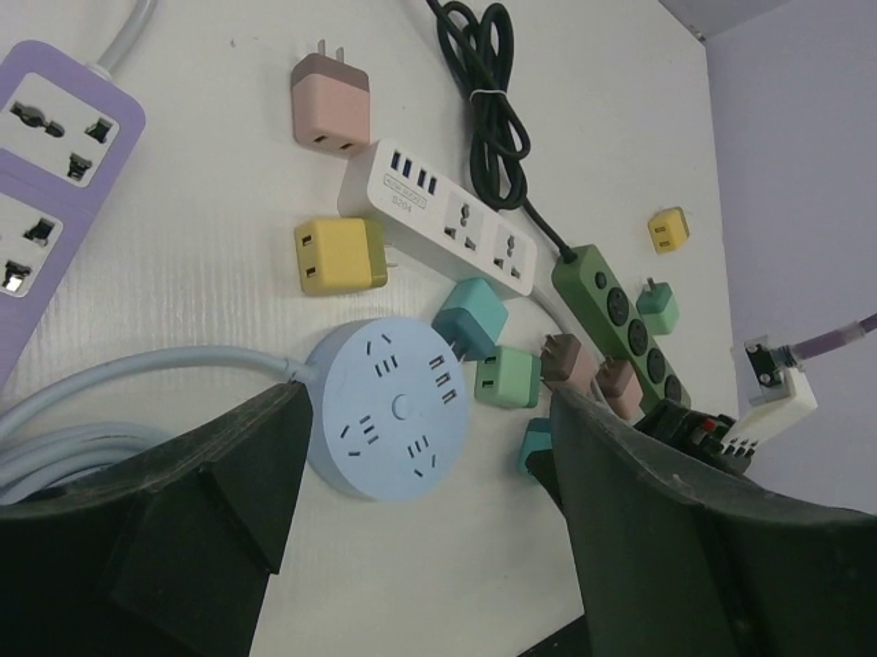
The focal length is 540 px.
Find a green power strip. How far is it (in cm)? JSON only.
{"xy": [585, 284], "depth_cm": 46.3}
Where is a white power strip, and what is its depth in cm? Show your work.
Location: (430, 218)
Edge pixels: (419, 260), (463, 188)
Size in pixels = sqrt((463 - 419)^2 + (260 - 188)^2) = 84 px
Physical size: about 5.6 cm
Depth = focal length * physical size / size in pixels = 540 * 5.6 / 84 = 36.0 cm
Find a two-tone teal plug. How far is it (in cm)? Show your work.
Location: (470, 320)
Edge pixels: (451, 293), (495, 348)
Size in pixels = sqrt((495 - 451)^2 + (348 - 293)^2) = 70 px
Physical size: about 5.0 cm
Depth = focal length * physical size / size in pixels = 540 * 5.0 / 70 = 38.6 cm
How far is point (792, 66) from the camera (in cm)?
76.5
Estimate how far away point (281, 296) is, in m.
0.298
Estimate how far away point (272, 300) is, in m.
0.294
